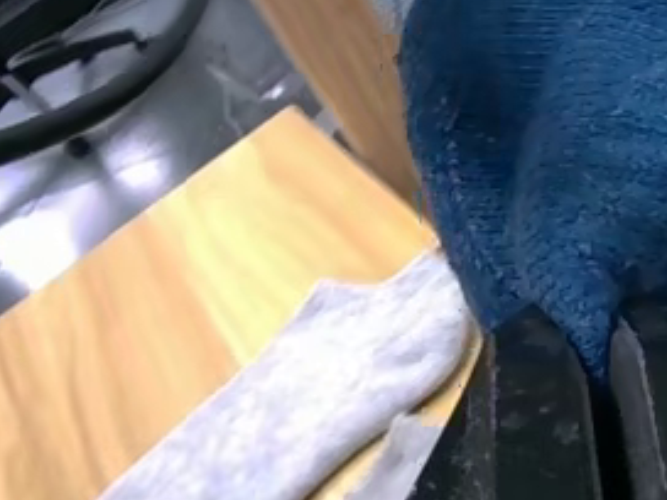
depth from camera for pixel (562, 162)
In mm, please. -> Its depth is about 102 mm.
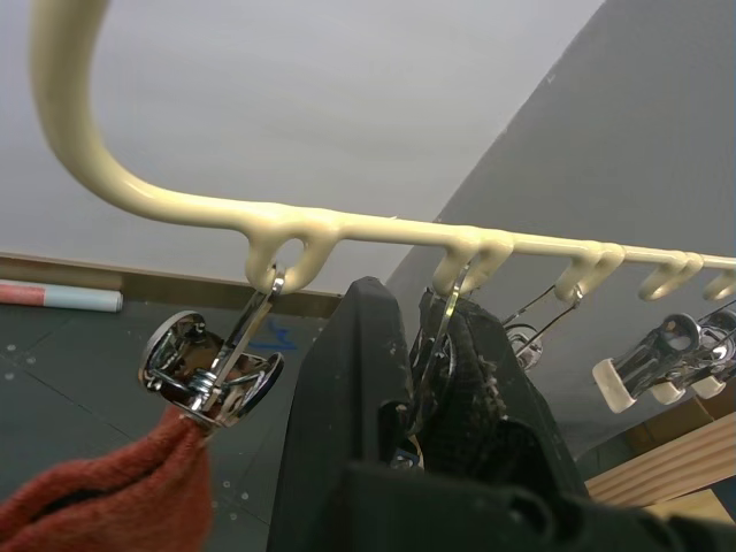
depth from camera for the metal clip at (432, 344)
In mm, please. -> Its depth is about 83 mm.
